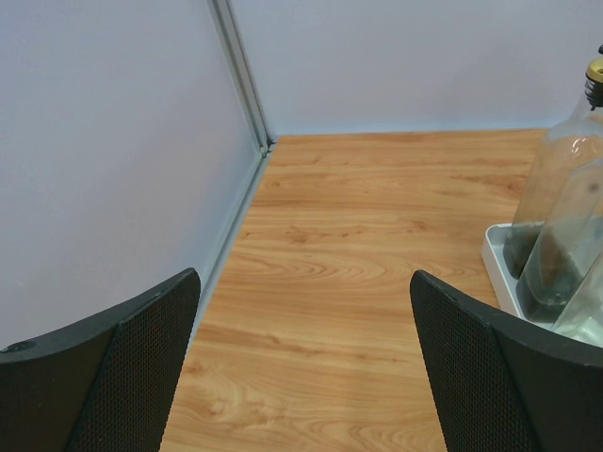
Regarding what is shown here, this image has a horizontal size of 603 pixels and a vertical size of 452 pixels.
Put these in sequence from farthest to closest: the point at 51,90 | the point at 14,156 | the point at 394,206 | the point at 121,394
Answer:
1. the point at 394,206
2. the point at 51,90
3. the point at 14,156
4. the point at 121,394

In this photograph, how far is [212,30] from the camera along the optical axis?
0.616 meters

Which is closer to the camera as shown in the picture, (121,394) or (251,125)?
(121,394)

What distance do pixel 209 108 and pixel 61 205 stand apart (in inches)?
12.61

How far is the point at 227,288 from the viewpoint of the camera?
1.762 ft

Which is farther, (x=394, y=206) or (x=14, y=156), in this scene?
(x=394, y=206)

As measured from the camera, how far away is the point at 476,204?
55.8cm

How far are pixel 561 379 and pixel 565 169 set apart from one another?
343 millimetres

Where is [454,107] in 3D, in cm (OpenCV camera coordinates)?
(27.2, -22.5, 67.8)

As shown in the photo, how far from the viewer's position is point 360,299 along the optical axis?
486mm

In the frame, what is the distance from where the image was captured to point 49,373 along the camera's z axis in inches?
2.45

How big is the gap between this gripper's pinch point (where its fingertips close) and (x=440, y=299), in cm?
5.4

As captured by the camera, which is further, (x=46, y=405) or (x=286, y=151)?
(x=286, y=151)

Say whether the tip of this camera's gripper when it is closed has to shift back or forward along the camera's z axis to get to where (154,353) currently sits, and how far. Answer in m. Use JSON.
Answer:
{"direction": "back", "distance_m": 0.044}

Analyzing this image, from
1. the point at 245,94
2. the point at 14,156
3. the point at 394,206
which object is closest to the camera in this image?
the point at 14,156

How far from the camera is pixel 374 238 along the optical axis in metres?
0.551

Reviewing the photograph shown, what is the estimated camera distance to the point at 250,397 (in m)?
0.424

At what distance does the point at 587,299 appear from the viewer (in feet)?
0.987

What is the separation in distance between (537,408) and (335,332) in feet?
1.326

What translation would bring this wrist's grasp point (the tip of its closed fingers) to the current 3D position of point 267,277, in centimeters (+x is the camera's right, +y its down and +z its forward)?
(-5.8, 5.0, 38.9)

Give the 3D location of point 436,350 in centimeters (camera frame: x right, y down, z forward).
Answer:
(4.2, 4.0, 11.9)

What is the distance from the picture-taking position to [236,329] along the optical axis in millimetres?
489

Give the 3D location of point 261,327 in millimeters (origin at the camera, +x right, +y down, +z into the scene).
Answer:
(-61, 130, 484)

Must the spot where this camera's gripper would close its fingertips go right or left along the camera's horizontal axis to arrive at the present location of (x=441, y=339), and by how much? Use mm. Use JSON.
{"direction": "right", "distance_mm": 43}

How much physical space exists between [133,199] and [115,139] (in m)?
0.074

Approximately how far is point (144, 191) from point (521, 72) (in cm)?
62.4

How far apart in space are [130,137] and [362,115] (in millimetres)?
445
